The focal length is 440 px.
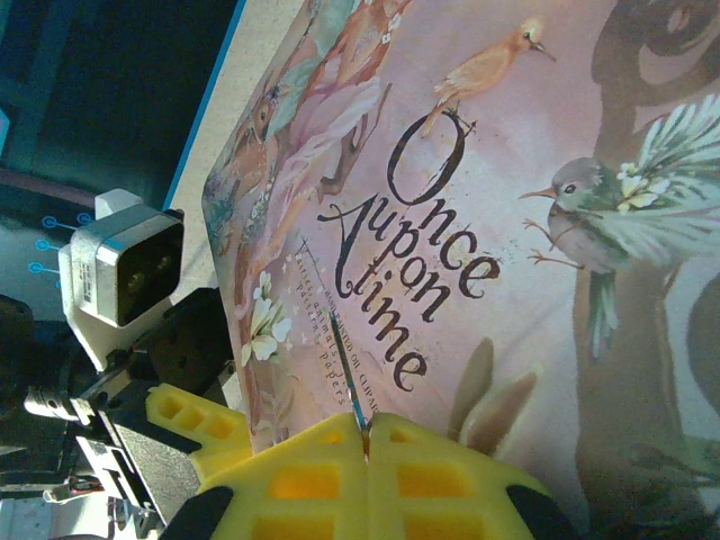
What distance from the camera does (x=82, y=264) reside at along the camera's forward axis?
0.597 feet

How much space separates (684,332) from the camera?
0.06 meters

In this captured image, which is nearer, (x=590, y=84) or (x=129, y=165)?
(x=590, y=84)

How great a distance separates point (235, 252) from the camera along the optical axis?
0.648ft

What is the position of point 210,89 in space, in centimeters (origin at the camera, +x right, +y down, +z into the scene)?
(-22.2, -27.2, 64.4)

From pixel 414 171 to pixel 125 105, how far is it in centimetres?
65.4

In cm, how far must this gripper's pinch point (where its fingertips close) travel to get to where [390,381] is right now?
1.7

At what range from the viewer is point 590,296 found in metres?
0.07

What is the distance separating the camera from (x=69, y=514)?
65.0cm

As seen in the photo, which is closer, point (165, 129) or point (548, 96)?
point (548, 96)

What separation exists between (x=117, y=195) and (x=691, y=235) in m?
0.21

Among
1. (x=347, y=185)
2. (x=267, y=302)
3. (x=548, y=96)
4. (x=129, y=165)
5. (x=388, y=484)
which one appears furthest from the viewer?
(x=129, y=165)

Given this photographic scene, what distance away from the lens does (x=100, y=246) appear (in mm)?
175

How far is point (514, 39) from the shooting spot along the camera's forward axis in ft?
0.33

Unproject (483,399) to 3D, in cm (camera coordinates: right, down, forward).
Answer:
(2.4, 2.5, 8.7)

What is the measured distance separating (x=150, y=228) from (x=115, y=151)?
21.46 inches

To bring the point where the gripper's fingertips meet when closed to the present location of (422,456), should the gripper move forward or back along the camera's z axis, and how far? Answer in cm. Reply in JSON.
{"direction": "back", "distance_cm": 2.1}

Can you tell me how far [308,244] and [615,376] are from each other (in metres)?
0.10

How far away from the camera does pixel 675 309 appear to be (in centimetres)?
6.5

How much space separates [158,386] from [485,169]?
0.527 ft

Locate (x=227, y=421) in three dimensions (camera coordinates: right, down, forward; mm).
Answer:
(-52, 57, 171)

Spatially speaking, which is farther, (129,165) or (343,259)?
(129,165)

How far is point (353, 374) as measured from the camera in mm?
118

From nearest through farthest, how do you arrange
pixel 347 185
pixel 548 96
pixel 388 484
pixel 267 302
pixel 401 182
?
1. pixel 388 484
2. pixel 548 96
3. pixel 401 182
4. pixel 347 185
5. pixel 267 302

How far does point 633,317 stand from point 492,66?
0.216 feet

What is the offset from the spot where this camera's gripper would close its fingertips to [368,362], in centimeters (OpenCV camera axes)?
(0.0, -1.2, 2.1)

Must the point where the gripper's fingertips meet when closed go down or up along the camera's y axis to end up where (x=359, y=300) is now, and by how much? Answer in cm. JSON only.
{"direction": "up", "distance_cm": 2.7}
